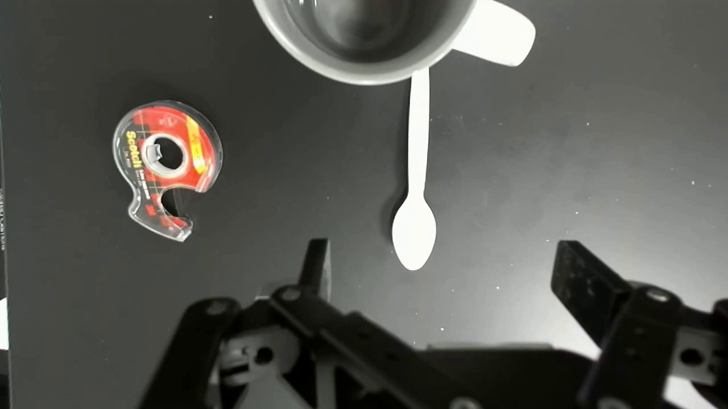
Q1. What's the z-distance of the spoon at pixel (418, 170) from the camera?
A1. 29.2 centimeters

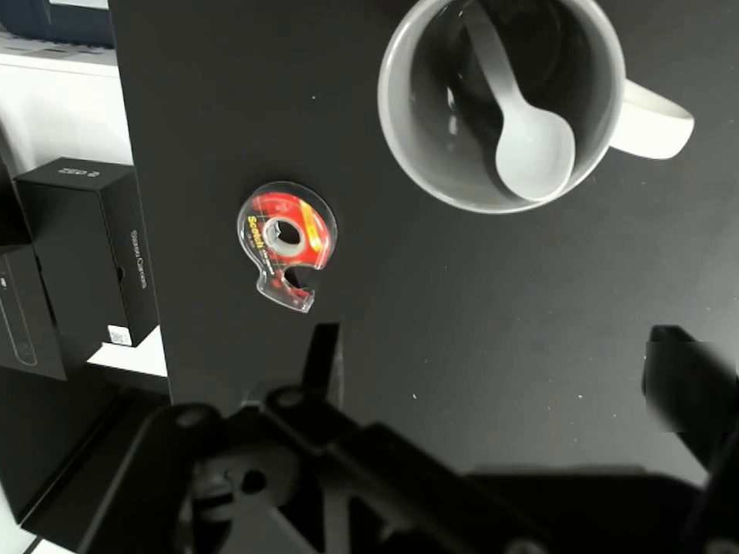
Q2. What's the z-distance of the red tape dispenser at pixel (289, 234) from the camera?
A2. 39.3 centimeters

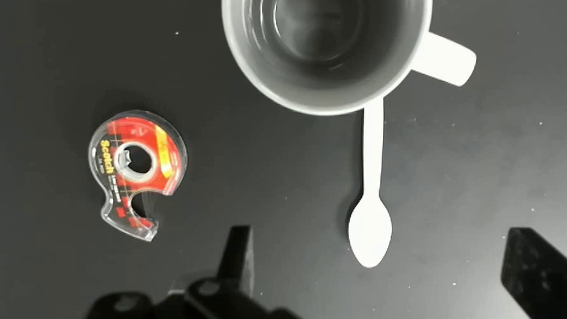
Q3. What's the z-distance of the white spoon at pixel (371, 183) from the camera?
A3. 34.0 centimeters

